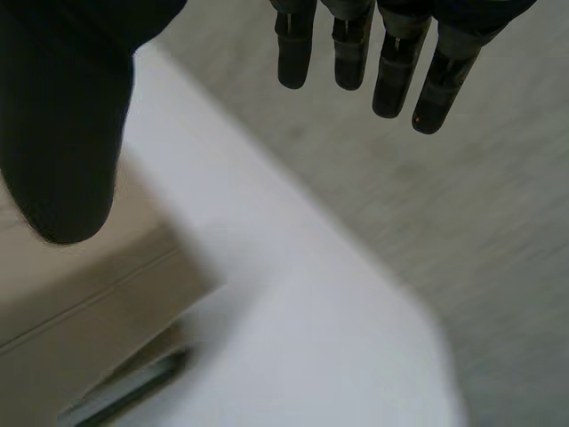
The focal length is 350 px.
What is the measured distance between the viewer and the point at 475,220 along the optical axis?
0.591 m

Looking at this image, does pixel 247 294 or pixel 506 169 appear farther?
pixel 506 169

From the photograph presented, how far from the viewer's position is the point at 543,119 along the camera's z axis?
52.2 centimetres

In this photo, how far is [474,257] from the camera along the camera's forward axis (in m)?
0.608

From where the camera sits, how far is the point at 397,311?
60.2 cm

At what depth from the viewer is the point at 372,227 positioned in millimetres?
651

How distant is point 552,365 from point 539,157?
37.3 centimetres

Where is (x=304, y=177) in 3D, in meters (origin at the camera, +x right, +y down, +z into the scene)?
(0.044, -0.063, 0.664)

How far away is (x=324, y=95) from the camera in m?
0.612

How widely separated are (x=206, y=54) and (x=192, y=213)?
365 millimetres

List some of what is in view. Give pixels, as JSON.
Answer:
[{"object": "waistband", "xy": [81, 319]}]

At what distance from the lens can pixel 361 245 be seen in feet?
2.160

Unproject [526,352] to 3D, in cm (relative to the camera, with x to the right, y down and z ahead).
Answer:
(44.2, 25.6, 62.5)

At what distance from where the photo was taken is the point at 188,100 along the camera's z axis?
592 mm

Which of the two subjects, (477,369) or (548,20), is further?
(477,369)

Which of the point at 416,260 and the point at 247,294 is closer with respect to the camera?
the point at 247,294

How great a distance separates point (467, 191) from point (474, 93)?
0.513ft

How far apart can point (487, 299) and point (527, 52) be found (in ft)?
1.335
